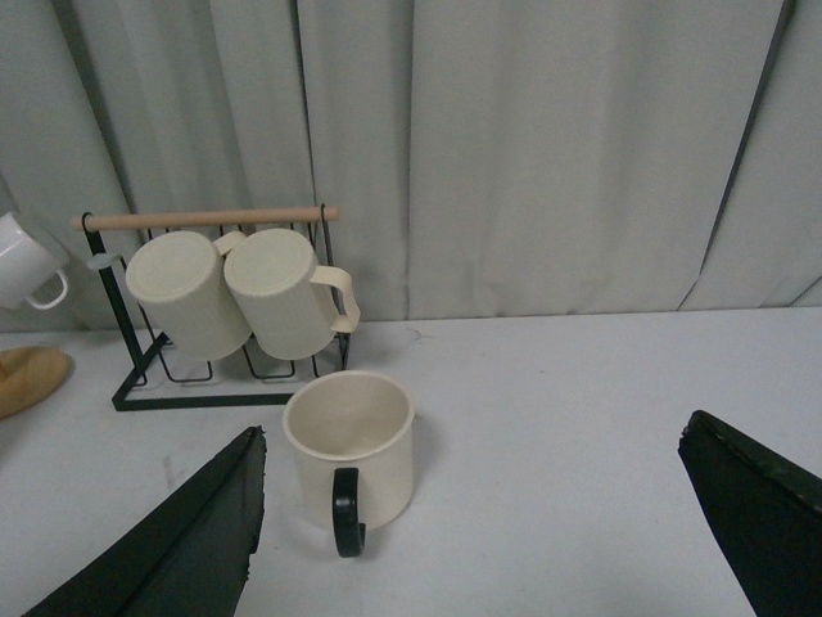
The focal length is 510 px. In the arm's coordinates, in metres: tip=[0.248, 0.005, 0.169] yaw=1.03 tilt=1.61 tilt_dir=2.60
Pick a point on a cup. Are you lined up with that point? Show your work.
Cup: pixel (347, 423)
Going straight down, the gripper lands: below the picture
Error right in the picture ≈ -0.071 m
Error up in the picture ≈ 0.268 m
Picture right, in the arm's axes = (cos(yaw), sin(yaw)) = (cos(1.03), sin(1.03)) = (0.515, 0.857)
Picture up, in the arm's axes = (-sin(yaw), cos(yaw)) = (-0.857, 0.515)
Move = error right × picture right + error up × picture up = -0.071 × (0.515, 0.857) + 0.268 × (-0.857, 0.515) = (-0.266, 0.077) m
New position = tip + move = (0.248, 0.005) + (-0.266, 0.077) = (-0.018, 0.082) m
Length of the move = √((-0.266)² + 0.077²) = 0.277 m
Lined up (within 0.02 m)? 0.277 ≥ 0.02, so no
